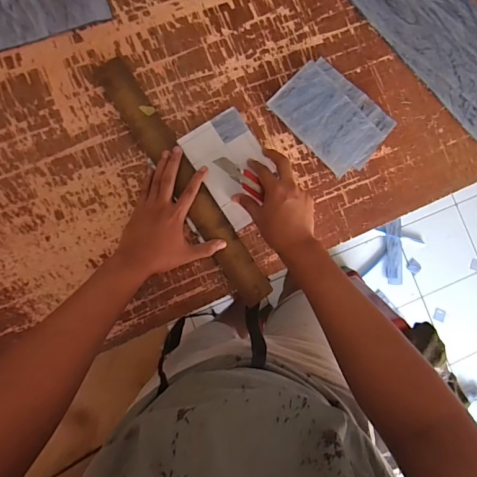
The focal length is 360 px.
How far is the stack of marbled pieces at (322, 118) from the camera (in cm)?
59.2
